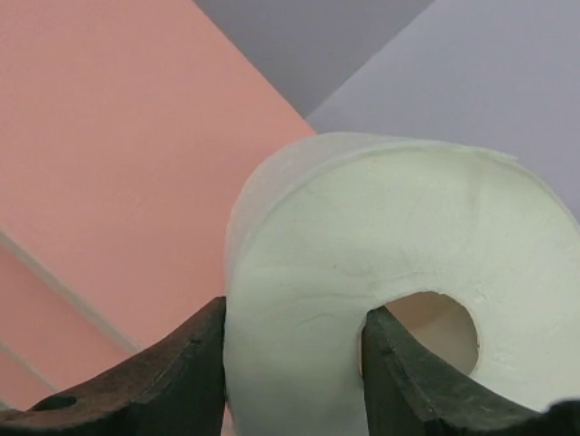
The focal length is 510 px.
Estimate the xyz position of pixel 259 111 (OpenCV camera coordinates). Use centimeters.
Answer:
(-1.8, -6.3, 31.2)

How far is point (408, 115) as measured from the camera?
452mm

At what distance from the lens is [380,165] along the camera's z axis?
0.12 metres

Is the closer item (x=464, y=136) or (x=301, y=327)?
(x=301, y=327)

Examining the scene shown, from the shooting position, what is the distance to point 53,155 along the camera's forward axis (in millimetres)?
230

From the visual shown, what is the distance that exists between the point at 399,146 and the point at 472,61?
32.2 centimetres

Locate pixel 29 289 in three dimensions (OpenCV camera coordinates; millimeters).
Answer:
(-180, 50, 359)

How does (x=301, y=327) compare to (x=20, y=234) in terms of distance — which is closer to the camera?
(x=301, y=327)

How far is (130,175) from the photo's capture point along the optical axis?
246 millimetres

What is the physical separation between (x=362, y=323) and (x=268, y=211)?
3.7 cm

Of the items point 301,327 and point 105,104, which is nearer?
point 301,327

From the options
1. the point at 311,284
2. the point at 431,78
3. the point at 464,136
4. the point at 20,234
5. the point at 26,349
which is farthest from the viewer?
the point at 431,78

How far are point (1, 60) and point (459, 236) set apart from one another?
0.705 feet

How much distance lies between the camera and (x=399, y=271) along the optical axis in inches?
4.92

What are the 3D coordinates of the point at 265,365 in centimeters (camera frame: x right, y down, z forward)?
(-0.6, 3.7, 12.7)

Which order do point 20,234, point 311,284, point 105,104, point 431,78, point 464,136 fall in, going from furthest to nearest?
1. point 431,78
2. point 464,136
3. point 105,104
4. point 20,234
5. point 311,284

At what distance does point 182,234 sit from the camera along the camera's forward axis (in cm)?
24.9

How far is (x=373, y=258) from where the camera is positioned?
0.12 m

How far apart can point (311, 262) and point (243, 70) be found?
22.2 centimetres

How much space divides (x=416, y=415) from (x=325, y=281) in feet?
0.20

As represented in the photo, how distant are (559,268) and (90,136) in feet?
0.67

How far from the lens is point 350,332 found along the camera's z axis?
12.8cm

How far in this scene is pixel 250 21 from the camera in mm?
477
